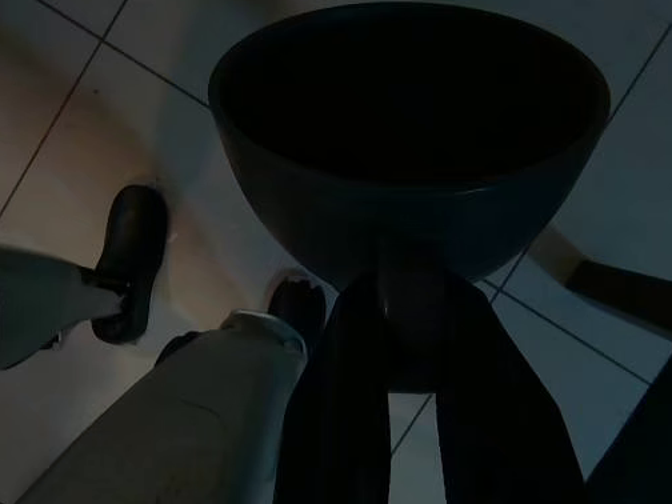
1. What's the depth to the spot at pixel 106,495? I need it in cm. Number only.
14.9
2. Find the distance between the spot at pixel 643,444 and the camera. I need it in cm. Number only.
61.4
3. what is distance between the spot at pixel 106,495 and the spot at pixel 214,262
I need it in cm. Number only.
48.6
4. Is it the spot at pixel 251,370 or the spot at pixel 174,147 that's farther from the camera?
spot at pixel 174,147
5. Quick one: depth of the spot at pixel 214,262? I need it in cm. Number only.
62.6
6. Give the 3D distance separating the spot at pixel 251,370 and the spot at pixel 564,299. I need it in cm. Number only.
47.1
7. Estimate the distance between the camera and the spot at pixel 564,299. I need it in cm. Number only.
60.9
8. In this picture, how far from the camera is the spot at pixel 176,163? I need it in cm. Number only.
62.4
